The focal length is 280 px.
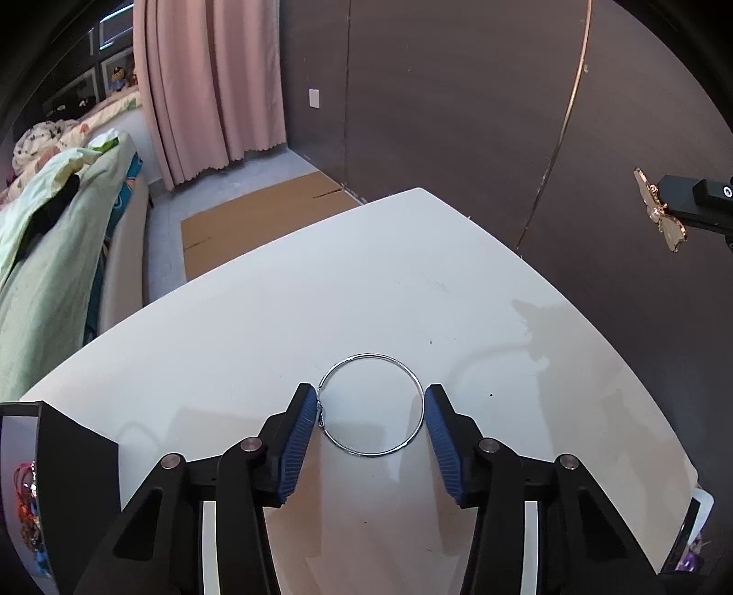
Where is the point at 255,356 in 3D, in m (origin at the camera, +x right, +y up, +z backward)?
(-0.058, -0.020, -0.137)

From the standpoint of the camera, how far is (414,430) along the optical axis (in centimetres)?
11.8

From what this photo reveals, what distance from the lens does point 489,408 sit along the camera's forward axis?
0.123 meters

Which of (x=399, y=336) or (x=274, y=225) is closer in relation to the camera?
(x=399, y=336)

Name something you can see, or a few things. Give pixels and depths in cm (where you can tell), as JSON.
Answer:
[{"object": "pink curtain", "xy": [206, 86]}, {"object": "thin silver bangle", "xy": [371, 405]}, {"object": "dark open box", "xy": [59, 480]}, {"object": "white table", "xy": [229, 348], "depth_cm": 13.9}, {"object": "gold winged brooch", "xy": [660, 211]}]

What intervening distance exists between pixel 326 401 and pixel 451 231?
14.9cm

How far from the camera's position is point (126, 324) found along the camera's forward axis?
14.3 centimetres

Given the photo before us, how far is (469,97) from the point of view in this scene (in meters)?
0.430

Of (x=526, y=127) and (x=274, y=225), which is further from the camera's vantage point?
(x=274, y=225)

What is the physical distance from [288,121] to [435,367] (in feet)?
5.203

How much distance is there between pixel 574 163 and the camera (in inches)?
13.07

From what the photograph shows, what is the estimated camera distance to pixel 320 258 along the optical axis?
0.589 feet

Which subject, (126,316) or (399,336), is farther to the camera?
(126,316)

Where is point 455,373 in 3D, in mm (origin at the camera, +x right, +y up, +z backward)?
(43, -27, -134)

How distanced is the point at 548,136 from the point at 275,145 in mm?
1390

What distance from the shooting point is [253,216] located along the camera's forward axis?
3.147 feet

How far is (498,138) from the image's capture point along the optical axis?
0.438 m

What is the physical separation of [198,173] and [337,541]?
1.720m
